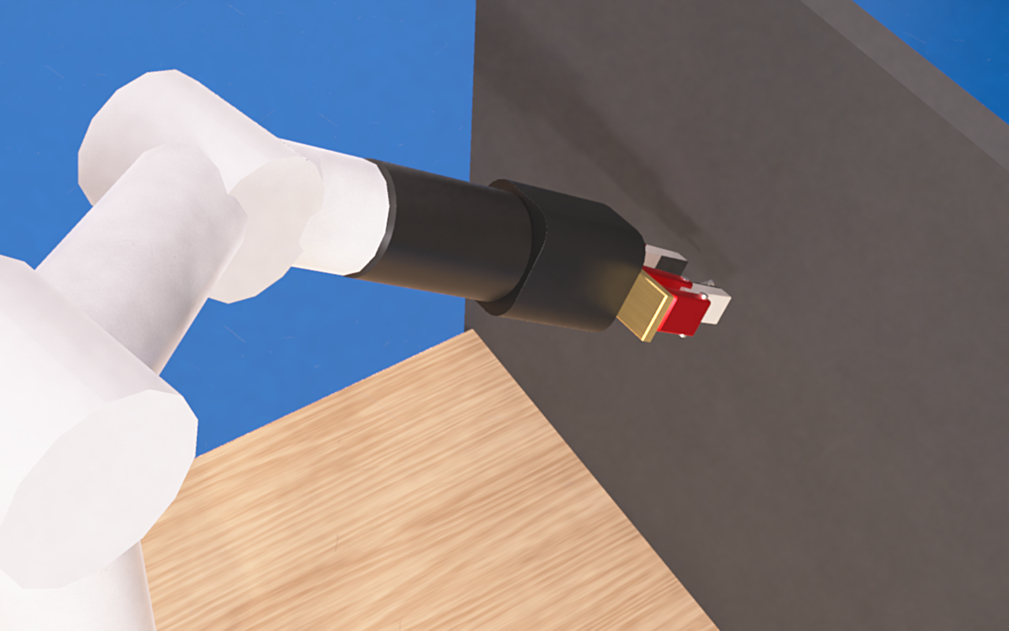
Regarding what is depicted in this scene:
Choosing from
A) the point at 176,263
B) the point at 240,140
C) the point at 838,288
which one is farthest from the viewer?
the point at 838,288

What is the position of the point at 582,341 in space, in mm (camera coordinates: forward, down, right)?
(962, 17, 51)

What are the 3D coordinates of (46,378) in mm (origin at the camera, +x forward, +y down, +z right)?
(360, 16, -112)

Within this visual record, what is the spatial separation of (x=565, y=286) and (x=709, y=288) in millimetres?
100

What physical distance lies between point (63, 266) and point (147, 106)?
0.419 feet

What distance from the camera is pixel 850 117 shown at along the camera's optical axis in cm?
64.0

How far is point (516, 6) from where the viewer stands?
85.7 centimetres

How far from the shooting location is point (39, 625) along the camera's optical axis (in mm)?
421

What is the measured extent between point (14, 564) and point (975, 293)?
413mm

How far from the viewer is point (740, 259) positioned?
76.0 centimetres

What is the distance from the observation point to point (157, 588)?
960 millimetres

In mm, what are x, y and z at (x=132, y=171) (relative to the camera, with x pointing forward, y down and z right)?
(502, -49, -127)

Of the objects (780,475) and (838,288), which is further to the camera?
(780,475)

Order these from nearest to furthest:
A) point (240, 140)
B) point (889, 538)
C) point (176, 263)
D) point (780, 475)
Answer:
point (176, 263) → point (240, 140) → point (889, 538) → point (780, 475)

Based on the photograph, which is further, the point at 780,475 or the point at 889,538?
the point at 780,475

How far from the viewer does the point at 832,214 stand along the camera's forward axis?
2.229ft

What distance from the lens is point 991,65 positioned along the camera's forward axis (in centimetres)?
284.6

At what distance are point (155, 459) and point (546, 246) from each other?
275 millimetres

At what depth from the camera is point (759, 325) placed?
77.0cm

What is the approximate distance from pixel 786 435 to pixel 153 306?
448 mm

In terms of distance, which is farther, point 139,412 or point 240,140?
point 240,140

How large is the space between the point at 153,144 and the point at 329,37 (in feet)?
7.689

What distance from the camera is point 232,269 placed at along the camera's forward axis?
536 mm
